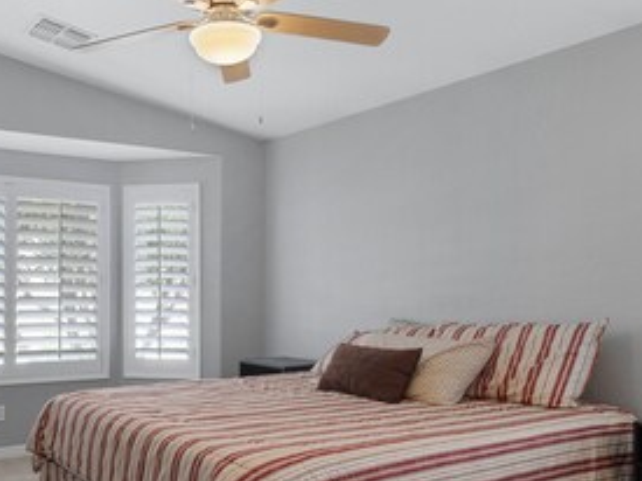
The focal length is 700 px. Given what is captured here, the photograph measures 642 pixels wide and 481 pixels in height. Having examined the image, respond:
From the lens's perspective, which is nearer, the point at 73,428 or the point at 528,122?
the point at 73,428

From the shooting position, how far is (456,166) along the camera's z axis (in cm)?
432

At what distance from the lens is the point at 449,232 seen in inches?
171

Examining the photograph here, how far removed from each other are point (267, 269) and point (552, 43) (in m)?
2.76

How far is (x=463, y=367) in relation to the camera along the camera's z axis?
3.48 m

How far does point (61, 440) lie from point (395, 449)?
165 centimetres

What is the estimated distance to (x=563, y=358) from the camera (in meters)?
3.42

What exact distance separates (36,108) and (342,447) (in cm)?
349

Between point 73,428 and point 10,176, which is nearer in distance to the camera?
point 73,428

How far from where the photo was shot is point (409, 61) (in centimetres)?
413

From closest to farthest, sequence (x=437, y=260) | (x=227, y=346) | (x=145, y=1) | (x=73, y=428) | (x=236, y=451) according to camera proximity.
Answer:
1. (x=236, y=451)
2. (x=73, y=428)
3. (x=145, y=1)
4. (x=437, y=260)
5. (x=227, y=346)

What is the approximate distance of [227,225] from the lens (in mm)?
5515

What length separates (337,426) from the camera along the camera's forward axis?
2691mm

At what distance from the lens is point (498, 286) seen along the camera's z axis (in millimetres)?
4054

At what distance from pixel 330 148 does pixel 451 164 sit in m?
1.13

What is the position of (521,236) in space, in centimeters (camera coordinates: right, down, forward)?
(106, 0, 396)

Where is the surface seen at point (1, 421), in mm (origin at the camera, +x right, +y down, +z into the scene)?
(-2368, 1338, 4811)

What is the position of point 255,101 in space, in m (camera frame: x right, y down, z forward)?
(-0.48, -0.95, 4.93)

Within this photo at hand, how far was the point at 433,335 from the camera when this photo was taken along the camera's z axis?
3.99 metres

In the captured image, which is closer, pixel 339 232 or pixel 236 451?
pixel 236 451

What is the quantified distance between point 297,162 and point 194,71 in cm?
127

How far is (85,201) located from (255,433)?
3.44m

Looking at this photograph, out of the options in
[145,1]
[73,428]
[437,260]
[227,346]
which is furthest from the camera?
[227,346]
